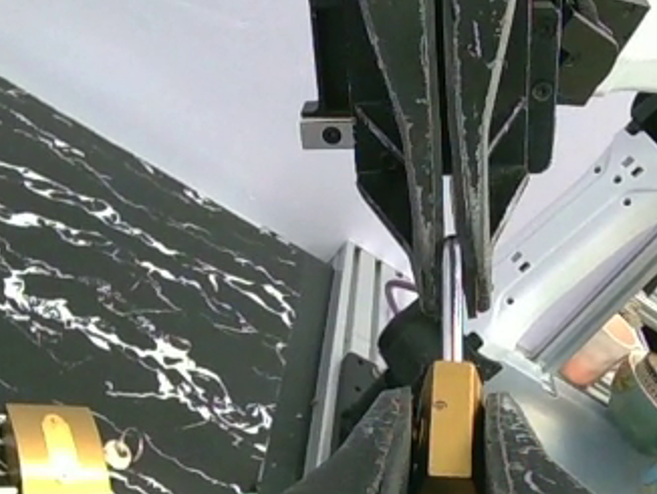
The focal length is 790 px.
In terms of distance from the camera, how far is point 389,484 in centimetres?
10.3

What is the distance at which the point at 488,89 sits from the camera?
0.185 m

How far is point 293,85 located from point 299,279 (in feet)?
0.655

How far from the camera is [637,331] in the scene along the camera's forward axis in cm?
129.1

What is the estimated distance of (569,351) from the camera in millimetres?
948

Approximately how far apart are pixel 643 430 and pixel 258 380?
0.527 metres

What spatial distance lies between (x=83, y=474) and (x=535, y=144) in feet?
1.178

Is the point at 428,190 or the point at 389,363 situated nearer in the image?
the point at 428,190

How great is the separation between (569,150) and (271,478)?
510 mm

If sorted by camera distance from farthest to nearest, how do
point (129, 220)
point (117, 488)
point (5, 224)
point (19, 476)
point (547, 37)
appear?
1. point (129, 220)
2. point (5, 224)
3. point (117, 488)
4. point (19, 476)
5. point (547, 37)

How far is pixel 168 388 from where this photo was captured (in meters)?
0.594

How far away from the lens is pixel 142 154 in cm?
82.5

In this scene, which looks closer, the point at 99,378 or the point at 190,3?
the point at 99,378

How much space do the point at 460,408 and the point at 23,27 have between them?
797 mm

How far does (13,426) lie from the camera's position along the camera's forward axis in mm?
478

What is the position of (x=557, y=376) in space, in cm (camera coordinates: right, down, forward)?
(29.3, 16.5, 97.2)

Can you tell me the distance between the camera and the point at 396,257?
944mm

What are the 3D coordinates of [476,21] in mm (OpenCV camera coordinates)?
(36, -54, 190)

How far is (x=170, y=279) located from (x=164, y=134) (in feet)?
0.718

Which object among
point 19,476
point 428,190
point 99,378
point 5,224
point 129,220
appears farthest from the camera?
point 129,220

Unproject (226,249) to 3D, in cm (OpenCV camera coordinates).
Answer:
(-9.5, 0.3, 77.9)

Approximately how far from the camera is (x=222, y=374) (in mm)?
637

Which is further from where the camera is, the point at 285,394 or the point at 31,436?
the point at 285,394
